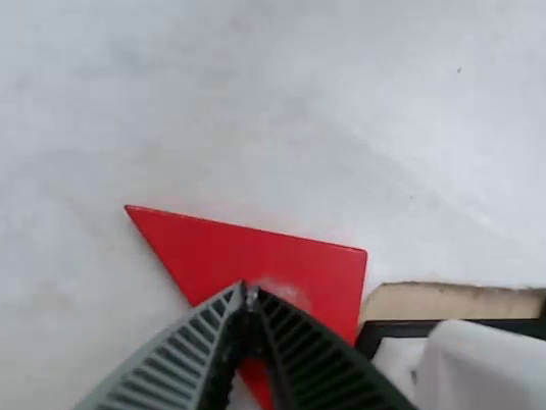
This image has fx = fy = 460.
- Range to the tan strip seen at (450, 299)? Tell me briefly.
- 14.0 centimetres or so.
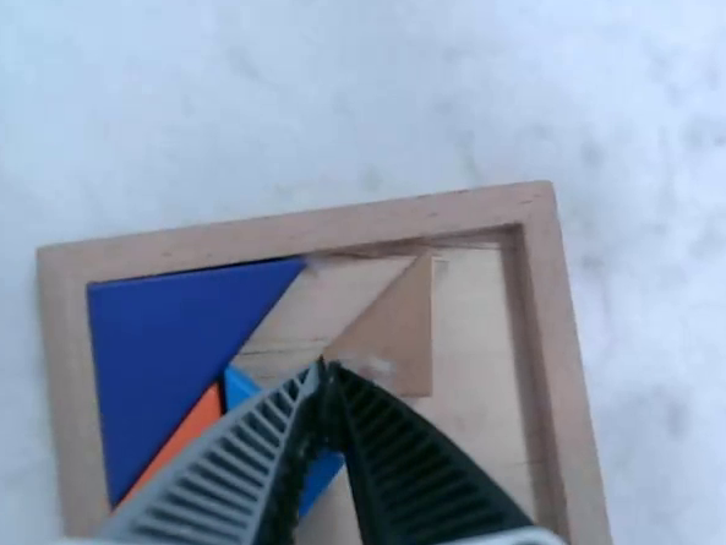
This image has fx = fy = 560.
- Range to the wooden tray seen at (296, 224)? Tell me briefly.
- 11.7 centimetres or so.
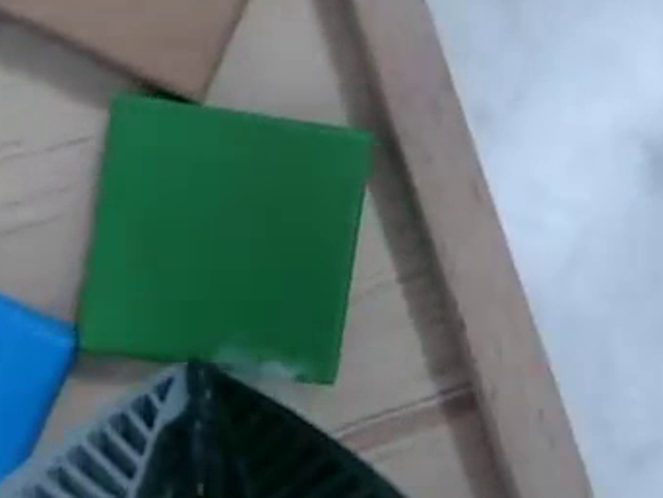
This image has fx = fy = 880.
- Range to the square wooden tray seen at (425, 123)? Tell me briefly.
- 11.0 centimetres or so.
